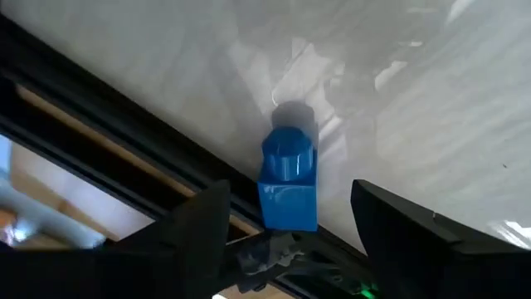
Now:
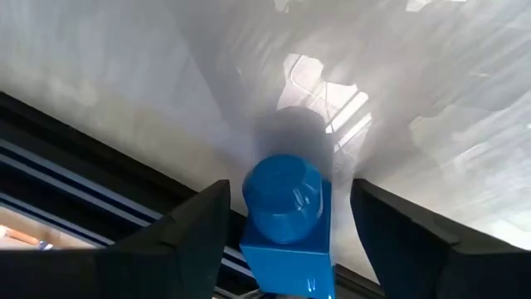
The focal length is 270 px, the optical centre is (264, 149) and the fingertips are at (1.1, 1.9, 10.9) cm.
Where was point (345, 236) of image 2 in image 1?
[325, 197]
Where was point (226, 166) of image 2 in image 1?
[239, 132]
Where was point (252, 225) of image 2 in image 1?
[267, 168]
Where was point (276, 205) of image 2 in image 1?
[284, 151]
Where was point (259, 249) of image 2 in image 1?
[270, 185]
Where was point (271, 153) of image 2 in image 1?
[278, 125]
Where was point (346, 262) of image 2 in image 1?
[325, 221]
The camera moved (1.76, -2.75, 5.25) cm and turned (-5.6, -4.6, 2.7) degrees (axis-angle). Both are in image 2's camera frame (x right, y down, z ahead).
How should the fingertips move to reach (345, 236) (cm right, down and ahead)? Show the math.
Same point in image 1: (325, 197)
Lens distortion: small
Corrected for the turn = (325, 197) rotated by (5.6, 4.6, -2.7) degrees = (349, 167)
Parallax in y = 167 - 236 = -69 px
Pixels from centre = 167 - 149 = 18 px
Depth = (focal length * move down - pixels from centre * move ahead) / parallax = (270 * (-2.75) - 18 * 5.25) / (-69) = (-742.5 - 94.5) / (-69) = -837 / (-69) = 12.1 cm
Right of the camera = (x - centre x) * depth / focal length = (345 - 264) * 12.1 / 270 = 3.6 cm
Down from the camera = (y - centre y) * depth / focal length = (236 - 149) * 12.1 / 270 = 3.9 cm
Offset = (right, down, depth) - fingertips = (3.6, 3.9, 12.1) - (1.1, 1.9, 10.9) = (2.5, 2.0, 1.2) cm
Between the fingers? no
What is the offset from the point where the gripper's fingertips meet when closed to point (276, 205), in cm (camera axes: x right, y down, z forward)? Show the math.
Same point in image 1: (284, 151)
Lens distortion: small
Corrected for the turn = (284, 151) rotated by (5.6, 4.6, -2.7) degrees = (306, 123)
Parallax in y = 123 - 205 = -82 px
Pixels from centre = 123 - 149 = -26 px
Depth = (focal length * move down - pixels from centre * move ahead) / parallax = (270 * (-2.75) - (-26) * 5.25) / (-82) = (-742.5 - (-136.5)) / (-82) = -606 / (-82) = 7.4 cm
Right of the camera = (x - centre x) * depth / focal length = (276 - 264) * 7.4 / 270 = 0.3 cm
Down from the camera = (y - centre y) * depth / focal length = (205 - 149) * 7.4 / 270 = 1.5 cm
Offset = (right, down, depth) - fingertips = (0.3, 1.5, 7.4) - (1.1, 1.9, 10.9) = (-0.8, -0.4, -3.5) cm
Between the fingers? maybe
